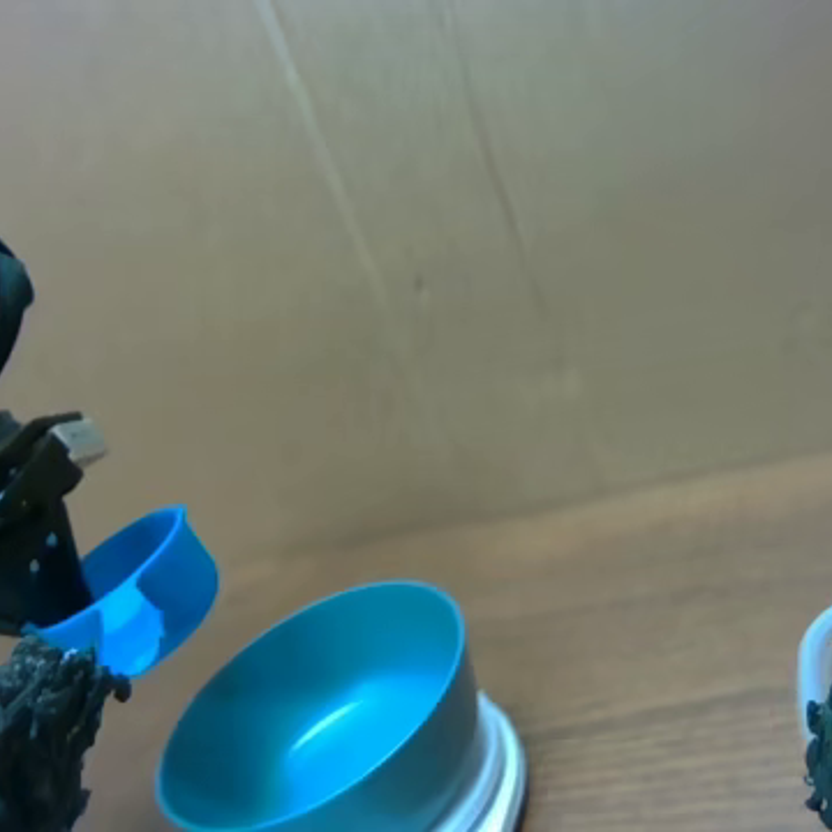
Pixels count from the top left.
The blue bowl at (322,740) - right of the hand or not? no
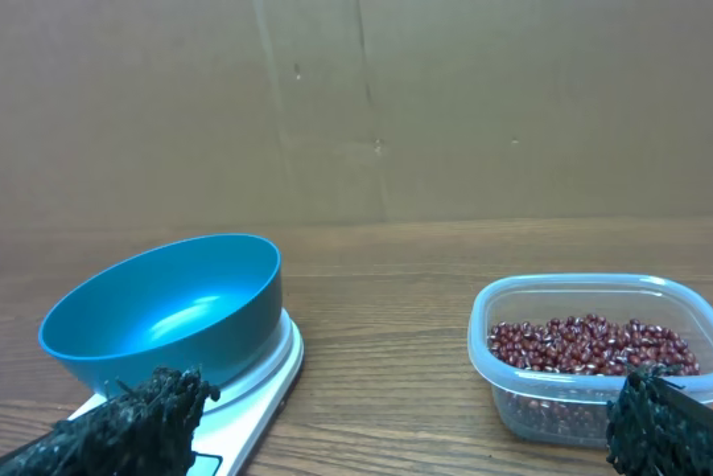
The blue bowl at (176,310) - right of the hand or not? no
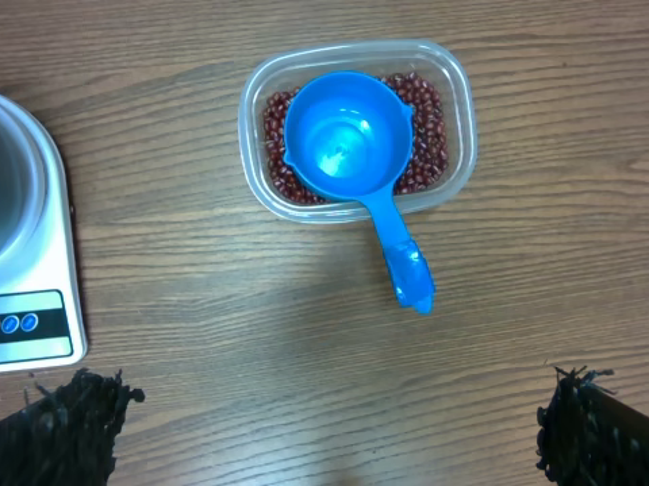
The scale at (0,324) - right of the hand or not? no
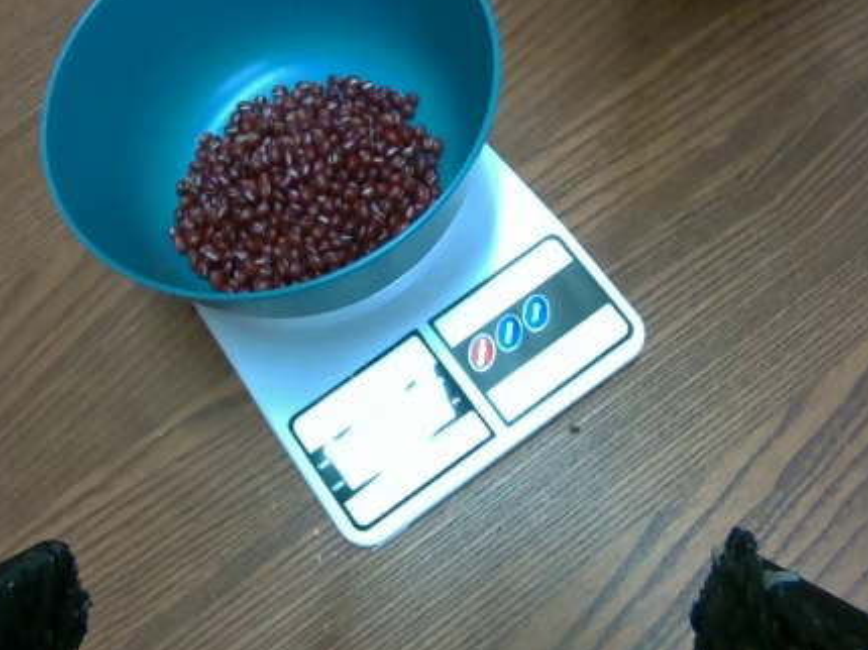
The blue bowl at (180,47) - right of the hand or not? no
